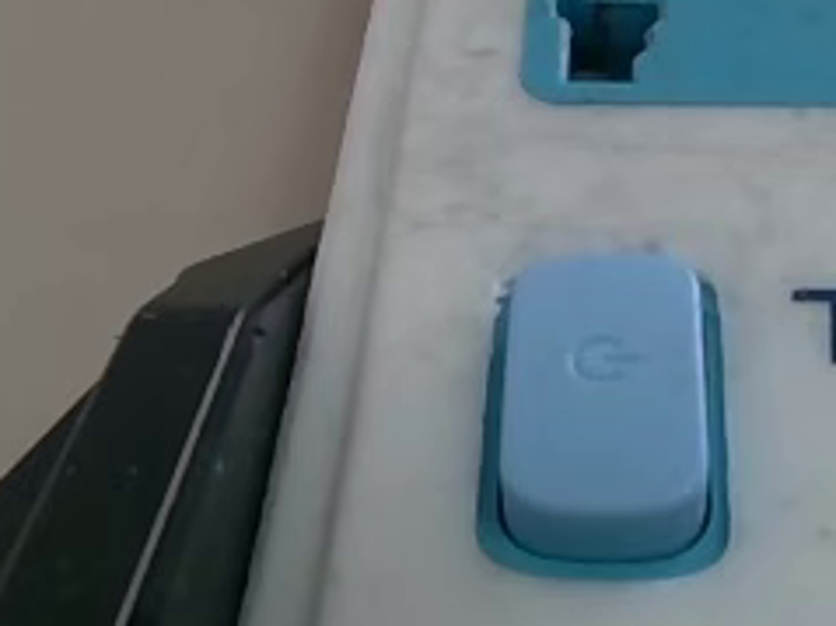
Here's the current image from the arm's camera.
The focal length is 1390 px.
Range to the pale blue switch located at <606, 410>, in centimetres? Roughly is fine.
7 cm
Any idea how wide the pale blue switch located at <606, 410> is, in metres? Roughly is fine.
0.01 m
